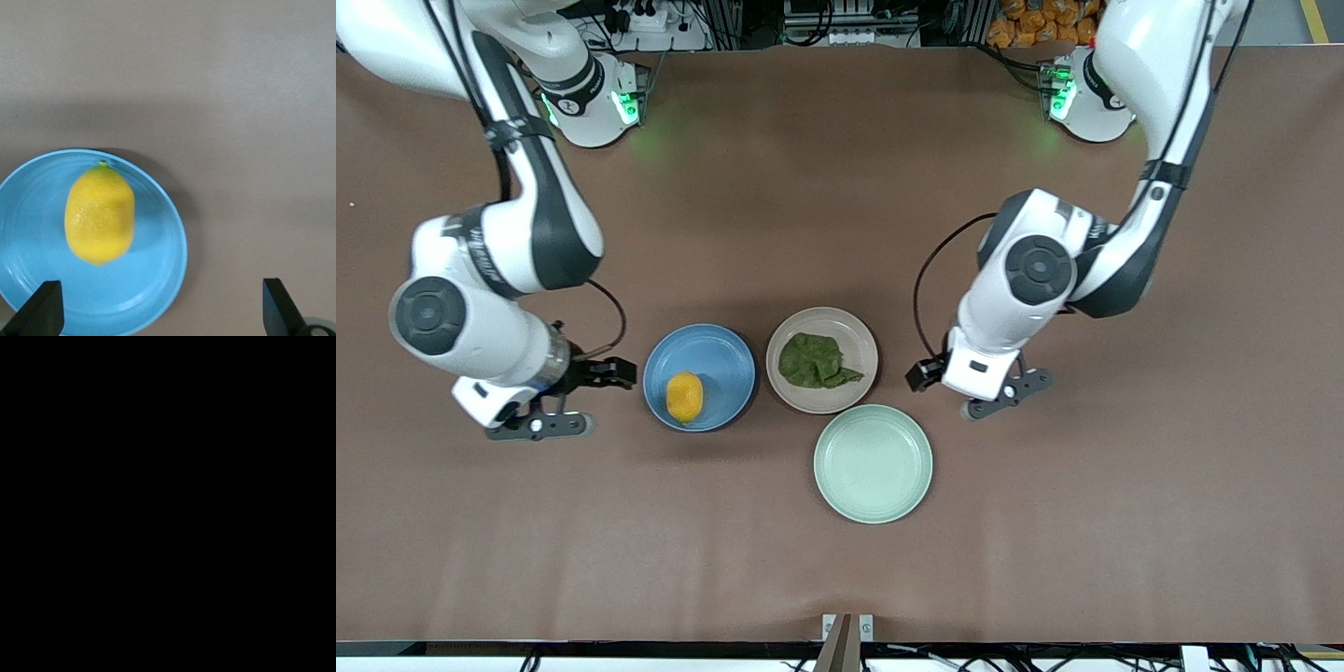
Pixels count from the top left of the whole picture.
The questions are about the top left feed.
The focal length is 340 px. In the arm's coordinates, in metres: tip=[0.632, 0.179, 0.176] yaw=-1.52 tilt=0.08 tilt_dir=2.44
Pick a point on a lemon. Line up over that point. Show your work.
Lemon: pixel (99, 216)
Where the gripper would land: (183, 188)
Offset right in the picture ≈ -0.065 m
Offset up in the picture ≈ -0.006 m
Picture right, in the arm's axes = (cos(yaw), sin(yaw)) = (cos(-1.52), sin(-1.52)) = (0.051, -0.999)
Picture up, in the arm's axes = (-sin(yaw), cos(yaw)) = (0.999, 0.051)
Move = offset right * picture right + offset up * picture up = -0.065 * (0.051, -0.999) + (-0.006) * (0.999, 0.051) = (-0.009, 0.065) m
Goal = tip + move = (0.632, 0.179) + (-0.009, 0.065) = (0.623, 0.244) m
Length of the move = sqrt((-0.009)^2 + 0.065^2) = 0.066 m
Lined up already (within 0.02 m)? 0.066 >= 0.02, so no
